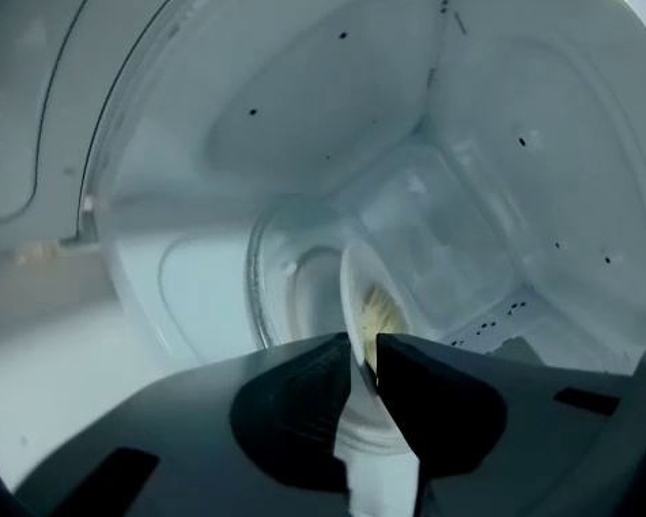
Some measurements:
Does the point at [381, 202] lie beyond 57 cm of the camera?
No.
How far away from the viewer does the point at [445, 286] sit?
Maybe 26.2 cm.
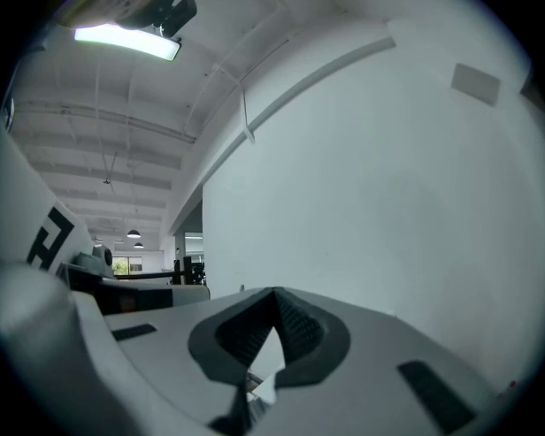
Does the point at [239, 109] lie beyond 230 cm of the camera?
No.
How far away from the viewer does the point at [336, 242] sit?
Maybe 49.8 cm.
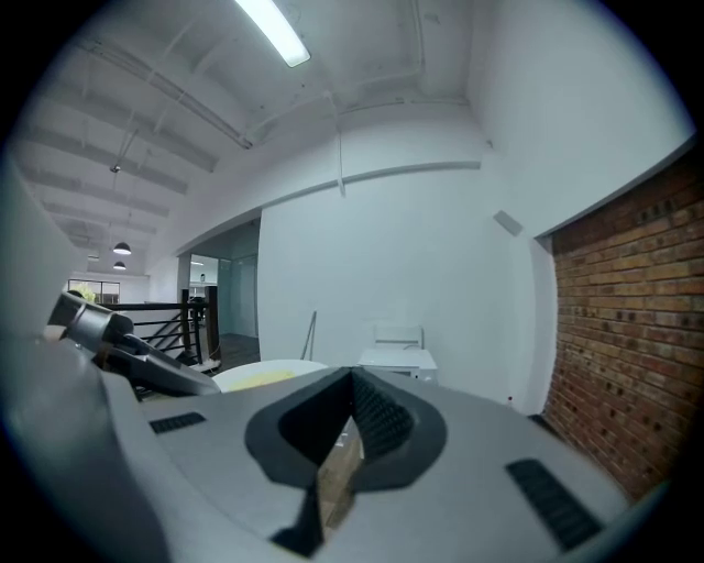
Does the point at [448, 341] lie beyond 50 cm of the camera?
Yes.
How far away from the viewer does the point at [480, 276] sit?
Maybe 102.1 cm.
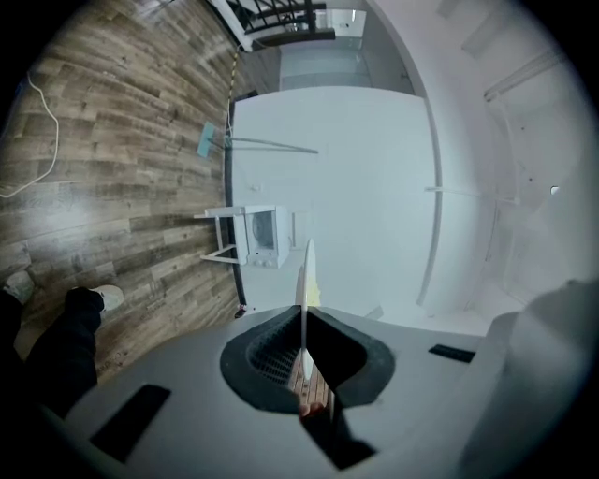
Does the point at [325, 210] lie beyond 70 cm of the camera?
Yes.
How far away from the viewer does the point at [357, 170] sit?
Maybe 108.8 cm.
